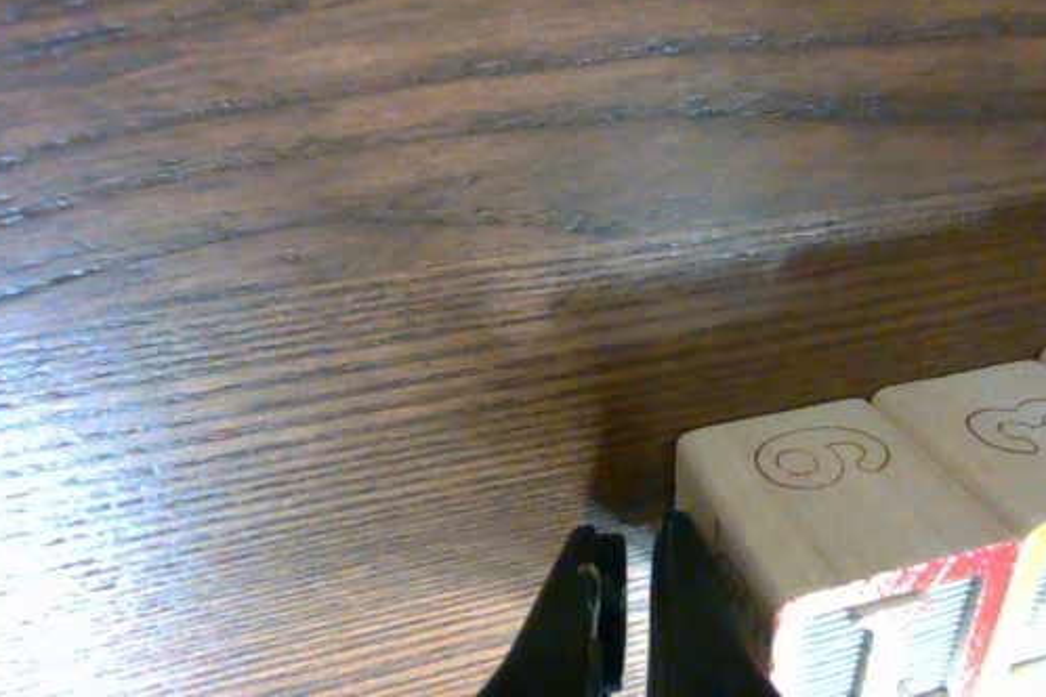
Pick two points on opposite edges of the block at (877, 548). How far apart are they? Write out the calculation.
Physical size ≈ 3.3 cm
Endpoints: (715, 551), (1016, 546)
Size in the image = √((1016 - 715)² + (551 - 546)²) = 301 px
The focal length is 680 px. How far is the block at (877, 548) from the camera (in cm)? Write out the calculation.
Distance from the camera = focal length · physical size / size in the image = 680 · 3.3 / 301 = 7.5 cm
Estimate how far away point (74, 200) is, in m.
0.06
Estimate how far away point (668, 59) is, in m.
0.07
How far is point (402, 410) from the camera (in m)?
0.08
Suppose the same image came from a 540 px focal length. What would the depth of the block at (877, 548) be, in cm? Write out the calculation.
Distance from the camera = focal length · physical size / size in the image = 540 · 3.3 / 301 = 5.9 cm
